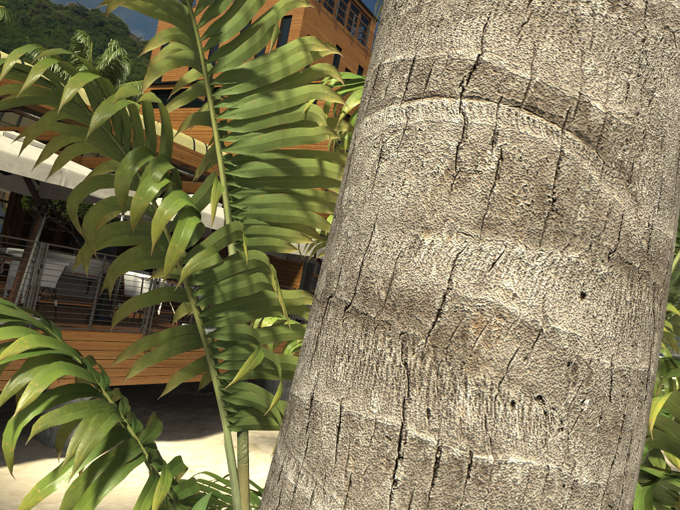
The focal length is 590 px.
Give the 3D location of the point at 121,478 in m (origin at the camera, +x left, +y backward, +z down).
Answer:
(0.68, -1.83, 0.73)

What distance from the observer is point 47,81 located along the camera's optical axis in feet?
5.64

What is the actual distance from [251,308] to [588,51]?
62.0 inches

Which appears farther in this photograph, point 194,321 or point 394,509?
point 194,321

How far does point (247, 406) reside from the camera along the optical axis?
2.07 meters

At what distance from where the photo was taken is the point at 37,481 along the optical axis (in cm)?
673

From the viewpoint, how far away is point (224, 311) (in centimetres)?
201

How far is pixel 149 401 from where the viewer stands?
1163cm

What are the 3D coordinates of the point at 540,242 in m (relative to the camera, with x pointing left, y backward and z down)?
(-0.18, -0.54, 0.00)

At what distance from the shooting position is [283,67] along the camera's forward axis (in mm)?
2017

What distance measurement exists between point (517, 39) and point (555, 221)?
7.3 inches

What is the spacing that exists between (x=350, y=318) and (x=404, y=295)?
0.07 metres

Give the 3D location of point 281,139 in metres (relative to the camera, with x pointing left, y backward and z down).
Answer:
(0.20, -2.04, -0.36)

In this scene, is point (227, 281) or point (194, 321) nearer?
point (227, 281)

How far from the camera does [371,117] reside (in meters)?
0.67

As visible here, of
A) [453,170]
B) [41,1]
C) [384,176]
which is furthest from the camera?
[41,1]

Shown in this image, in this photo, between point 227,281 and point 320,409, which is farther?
point 227,281

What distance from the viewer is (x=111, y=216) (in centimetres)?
221

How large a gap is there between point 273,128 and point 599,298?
1691 millimetres

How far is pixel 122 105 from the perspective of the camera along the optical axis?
1.63 m

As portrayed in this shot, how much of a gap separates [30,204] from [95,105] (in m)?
12.5

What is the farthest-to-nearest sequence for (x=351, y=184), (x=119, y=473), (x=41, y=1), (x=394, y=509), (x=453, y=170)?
(x=41, y=1) > (x=119, y=473) > (x=351, y=184) > (x=453, y=170) > (x=394, y=509)

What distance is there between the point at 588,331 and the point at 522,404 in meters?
0.09
